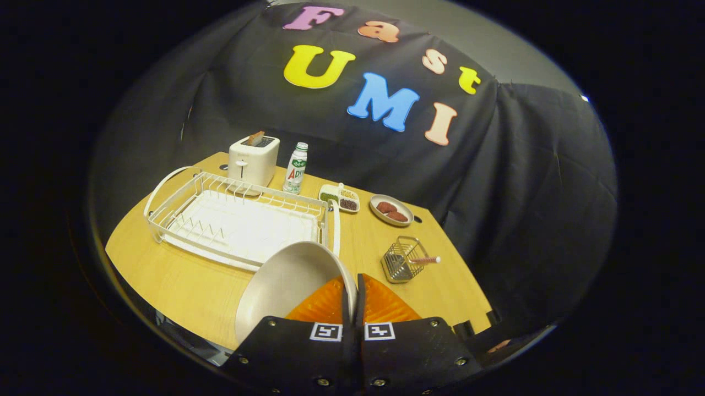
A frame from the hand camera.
**Question:** how far away is the spot at pixel column 320, row 108 from the spot at pixel column 482, row 195
Use mm.
**Answer:** About 1080 mm

**Question:** Give the pixel coordinates of a toaster. It may not be in the frame, in which case answer 'None'.
**Answer:** column 253, row 159

**Question:** Estimate the distance from the camera to the white bottle. Use mm. It may not be in the frame, in which case answer 'None'.
**Answer:** About 523 mm

**Question:** Check whether the spot at pixel column 233, row 281 lies at a greater depth than the spot at pixel column 331, row 311. Answer yes or no.
**Answer:** Yes

